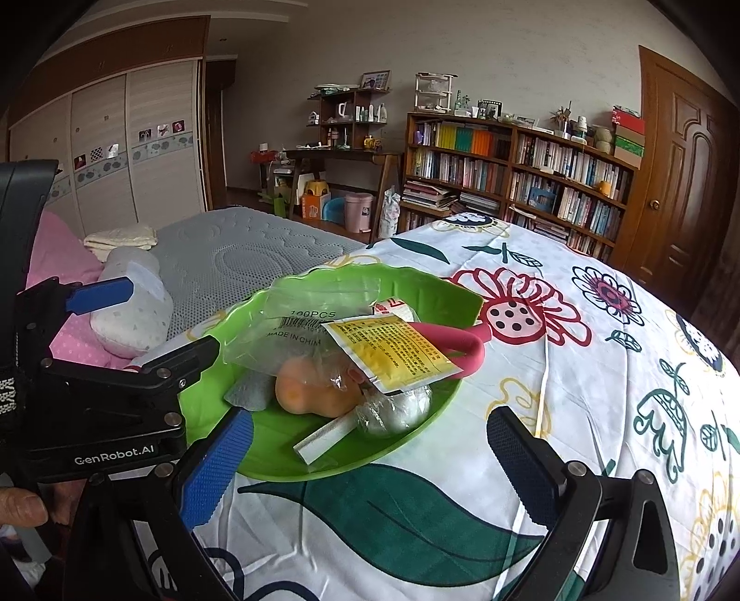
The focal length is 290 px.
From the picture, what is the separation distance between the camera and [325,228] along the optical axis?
2.46 m

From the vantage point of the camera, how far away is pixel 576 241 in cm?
139.1

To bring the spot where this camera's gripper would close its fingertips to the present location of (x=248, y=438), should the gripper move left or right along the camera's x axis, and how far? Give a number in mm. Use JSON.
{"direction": "left", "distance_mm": 50}

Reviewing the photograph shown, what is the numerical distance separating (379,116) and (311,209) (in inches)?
44.63

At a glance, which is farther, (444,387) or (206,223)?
(206,223)

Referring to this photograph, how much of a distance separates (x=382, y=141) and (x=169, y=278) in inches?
79.80

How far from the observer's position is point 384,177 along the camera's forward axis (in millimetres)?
1883

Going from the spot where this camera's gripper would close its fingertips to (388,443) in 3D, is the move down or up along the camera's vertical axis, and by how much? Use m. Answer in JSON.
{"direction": "down", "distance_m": 0.025}

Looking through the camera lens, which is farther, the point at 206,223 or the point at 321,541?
the point at 206,223

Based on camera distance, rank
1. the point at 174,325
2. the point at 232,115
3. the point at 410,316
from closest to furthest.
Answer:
1. the point at 410,316
2. the point at 174,325
3. the point at 232,115

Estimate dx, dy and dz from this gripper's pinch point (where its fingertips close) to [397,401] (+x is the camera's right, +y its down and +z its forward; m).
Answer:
(0.013, 0.004, 0.020)

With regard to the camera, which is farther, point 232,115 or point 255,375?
point 232,115

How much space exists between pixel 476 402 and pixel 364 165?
8.556 feet

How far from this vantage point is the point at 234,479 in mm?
148

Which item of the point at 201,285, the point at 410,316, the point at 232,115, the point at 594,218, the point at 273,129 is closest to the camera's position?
the point at 410,316

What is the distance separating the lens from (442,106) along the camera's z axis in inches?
60.13

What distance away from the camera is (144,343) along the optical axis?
1.798 ft

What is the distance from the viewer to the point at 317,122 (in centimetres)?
220.3

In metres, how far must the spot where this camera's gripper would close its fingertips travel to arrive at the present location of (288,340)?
0.07

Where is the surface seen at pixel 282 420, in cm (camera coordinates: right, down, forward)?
(-6.1, 6.4, 18.2)

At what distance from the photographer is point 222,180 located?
3555 mm

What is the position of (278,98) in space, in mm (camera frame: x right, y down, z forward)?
(-1136, -2766, 2505)

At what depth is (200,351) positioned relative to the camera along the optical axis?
0.13m

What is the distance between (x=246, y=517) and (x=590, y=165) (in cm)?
198.2

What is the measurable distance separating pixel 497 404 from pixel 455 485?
7.6 centimetres

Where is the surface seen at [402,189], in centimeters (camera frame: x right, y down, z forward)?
(23.5, -107.1, 204.3)

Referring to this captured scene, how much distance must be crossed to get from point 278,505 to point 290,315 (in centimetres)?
12.7
